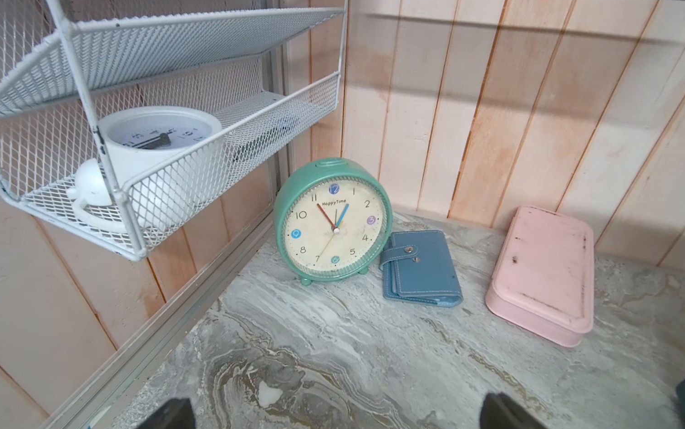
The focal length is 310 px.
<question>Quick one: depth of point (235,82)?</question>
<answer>39.7cm</answer>
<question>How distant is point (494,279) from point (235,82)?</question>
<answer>37.7cm</answer>
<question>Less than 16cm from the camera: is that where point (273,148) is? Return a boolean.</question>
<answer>false</answer>
